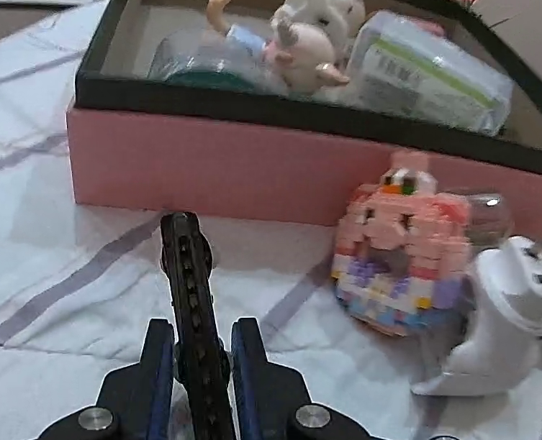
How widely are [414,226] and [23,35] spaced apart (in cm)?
26.4

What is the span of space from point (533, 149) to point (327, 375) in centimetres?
13.5

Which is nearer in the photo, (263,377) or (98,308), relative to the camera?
(263,377)

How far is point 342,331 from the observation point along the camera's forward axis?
157mm

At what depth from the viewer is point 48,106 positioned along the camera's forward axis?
0.197m

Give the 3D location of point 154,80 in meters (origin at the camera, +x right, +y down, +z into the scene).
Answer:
(-0.037, -0.046, 0.136)

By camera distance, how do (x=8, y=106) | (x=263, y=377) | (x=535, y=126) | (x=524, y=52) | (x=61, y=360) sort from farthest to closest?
(x=524, y=52)
(x=535, y=126)
(x=8, y=106)
(x=61, y=360)
(x=263, y=377)

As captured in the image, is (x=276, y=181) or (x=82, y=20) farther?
(x=82, y=20)

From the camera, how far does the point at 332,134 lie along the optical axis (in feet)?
0.519

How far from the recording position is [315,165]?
16.7 cm

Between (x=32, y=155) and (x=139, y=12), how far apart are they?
158 millimetres

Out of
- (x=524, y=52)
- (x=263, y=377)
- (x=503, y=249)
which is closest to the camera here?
(x=263, y=377)

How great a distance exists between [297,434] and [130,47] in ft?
0.766

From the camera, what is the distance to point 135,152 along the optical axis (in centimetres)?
15.2

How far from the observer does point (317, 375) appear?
142mm

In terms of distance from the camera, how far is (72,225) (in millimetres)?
155

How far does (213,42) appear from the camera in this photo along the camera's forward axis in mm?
167

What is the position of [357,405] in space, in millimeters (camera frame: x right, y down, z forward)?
(31, 61, 138)

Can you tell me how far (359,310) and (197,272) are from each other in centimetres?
6.6

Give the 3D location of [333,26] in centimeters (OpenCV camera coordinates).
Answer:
(4.4, -12.5, 26.8)

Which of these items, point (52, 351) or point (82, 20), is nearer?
point (52, 351)

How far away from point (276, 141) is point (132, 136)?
51 millimetres

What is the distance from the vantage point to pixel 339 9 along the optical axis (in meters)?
0.264
